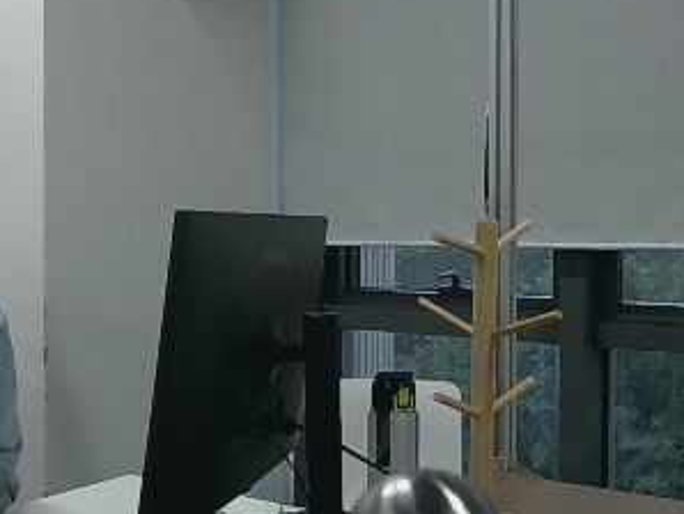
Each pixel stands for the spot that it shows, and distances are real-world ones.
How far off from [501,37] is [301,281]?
41.9 centimetres

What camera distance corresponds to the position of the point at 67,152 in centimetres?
248.4

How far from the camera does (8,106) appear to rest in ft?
8.15

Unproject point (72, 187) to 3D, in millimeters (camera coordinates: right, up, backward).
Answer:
(-627, 163, -2498)

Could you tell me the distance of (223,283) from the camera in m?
1.08

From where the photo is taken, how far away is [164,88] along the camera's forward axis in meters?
2.77

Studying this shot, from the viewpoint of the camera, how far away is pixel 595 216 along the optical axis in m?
2.69

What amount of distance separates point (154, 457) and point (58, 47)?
66.83 inches

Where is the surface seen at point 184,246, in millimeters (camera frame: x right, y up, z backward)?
(-144, 9, -982)

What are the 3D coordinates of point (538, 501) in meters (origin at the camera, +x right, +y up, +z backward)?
(0.239, -0.298, -1.296)

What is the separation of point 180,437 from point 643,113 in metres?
1.89

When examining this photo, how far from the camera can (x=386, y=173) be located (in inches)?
118.31

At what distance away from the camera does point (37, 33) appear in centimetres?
242.8

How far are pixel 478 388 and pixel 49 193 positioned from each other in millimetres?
1572

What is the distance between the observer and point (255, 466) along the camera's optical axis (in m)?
1.23

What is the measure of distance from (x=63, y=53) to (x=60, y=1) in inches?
4.72

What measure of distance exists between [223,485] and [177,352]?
0.21 m

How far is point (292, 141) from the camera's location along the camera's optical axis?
3.17m
